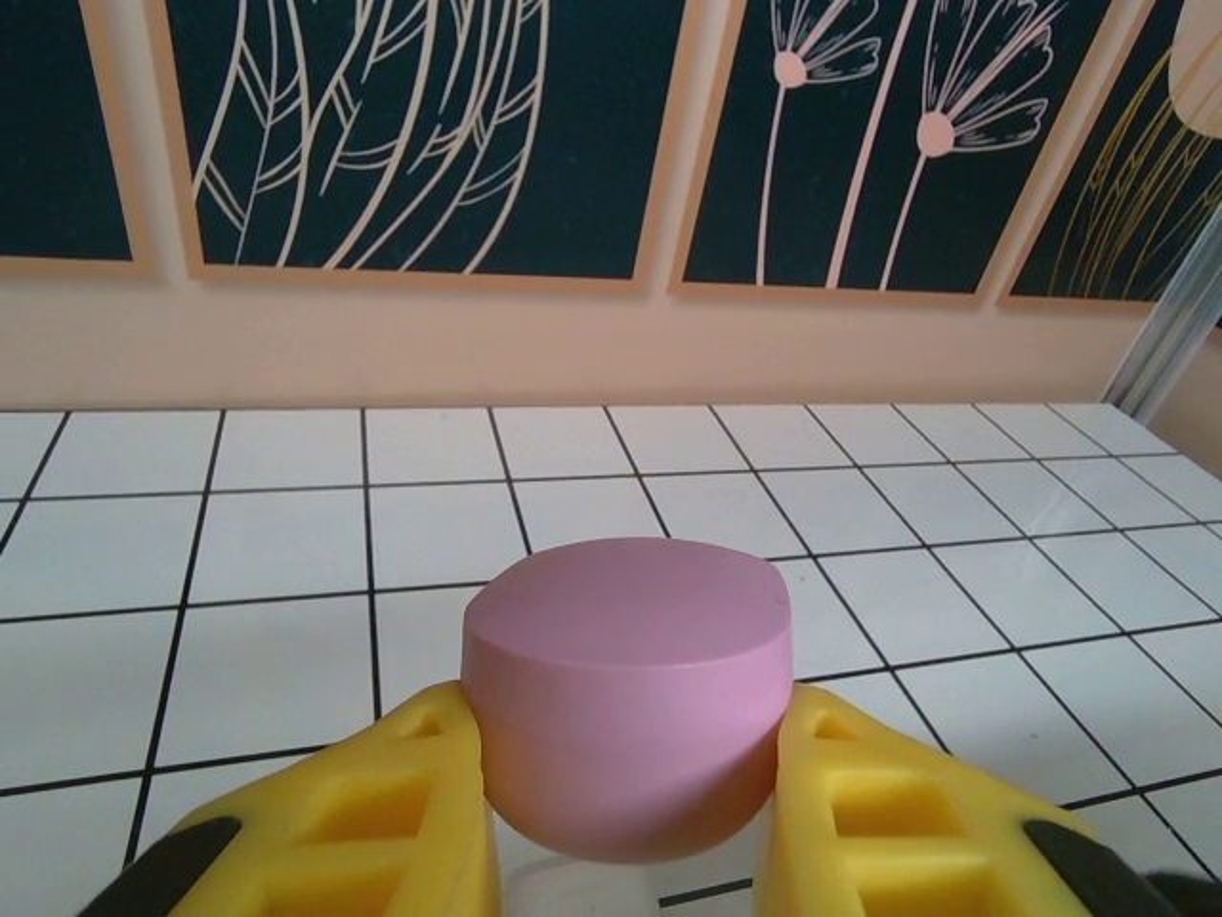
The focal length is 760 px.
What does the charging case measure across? 3.5 centimetres
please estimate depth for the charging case 7.5 centimetres
